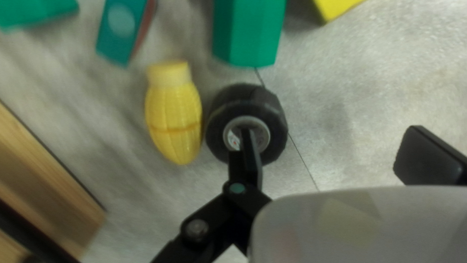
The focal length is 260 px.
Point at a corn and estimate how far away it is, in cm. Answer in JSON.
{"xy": [174, 117], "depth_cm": 16.4}
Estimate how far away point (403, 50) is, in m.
0.163
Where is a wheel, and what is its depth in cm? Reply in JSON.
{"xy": [243, 108], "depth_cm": 16.4}
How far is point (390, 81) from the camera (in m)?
0.175
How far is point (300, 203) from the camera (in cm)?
7.9
